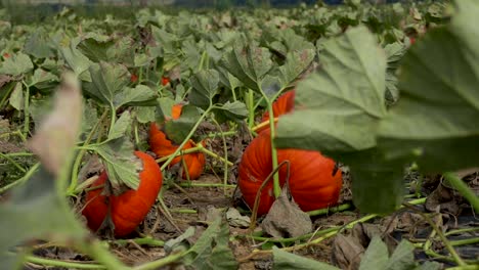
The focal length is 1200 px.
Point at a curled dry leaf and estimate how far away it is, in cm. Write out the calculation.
Pixel: (59, 126)
Edges: (46, 168), (75, 76)
Apparent size = √((75 - 46)² + (168 - 76)²) = 96 px
Physical size ≈ 12.3 cm
Distance from the camera = focal length · physical size / apparent size = 1200 · 12.3 / 96 = 153.8 cm
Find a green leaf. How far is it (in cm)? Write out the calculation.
Pixel: (339, 98)
Edges: (309, 148), (374, 37)
Apparent size = √((374 - 309)² + (148 - 37)²) = 129 px
Physical size ≈ 19.7 cm
Distance from the camera = focal length · physical size / apparent size = 1200 · 19.7 / 129 = 183.3 cm
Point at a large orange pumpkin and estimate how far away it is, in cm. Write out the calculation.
Pixel: (301, 180)
Edges: (240, 166), (340, 186)
Apparent size = √((340 - 240)² + (186 - 166)²) = 102 px
Physical size ≈ 25.0 cm
Distance from the camera = focal length · physical size / apparent size = 1200 · 25.0 / 102 = 294.1 cm
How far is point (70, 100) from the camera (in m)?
1.529
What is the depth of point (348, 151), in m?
1.852
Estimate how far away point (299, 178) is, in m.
2.901
